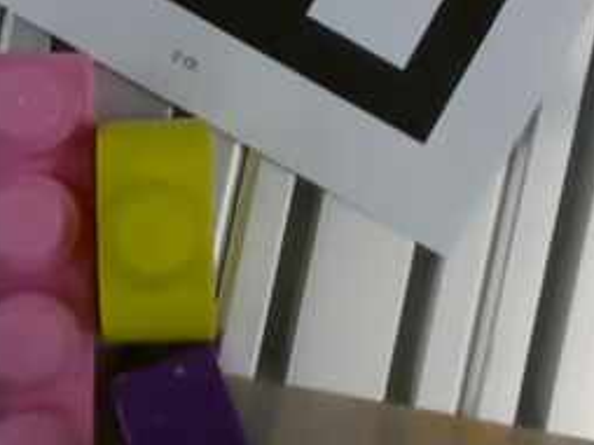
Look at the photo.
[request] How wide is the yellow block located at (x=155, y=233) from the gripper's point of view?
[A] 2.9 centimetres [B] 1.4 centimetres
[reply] A
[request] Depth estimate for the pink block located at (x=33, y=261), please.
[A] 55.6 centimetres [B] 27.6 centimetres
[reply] B
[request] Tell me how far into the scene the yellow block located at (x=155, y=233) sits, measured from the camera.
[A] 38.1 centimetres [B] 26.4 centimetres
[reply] B
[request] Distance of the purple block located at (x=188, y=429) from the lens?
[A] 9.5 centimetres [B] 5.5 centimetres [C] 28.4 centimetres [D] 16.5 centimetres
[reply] C
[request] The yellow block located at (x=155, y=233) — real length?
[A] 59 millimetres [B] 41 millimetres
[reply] A
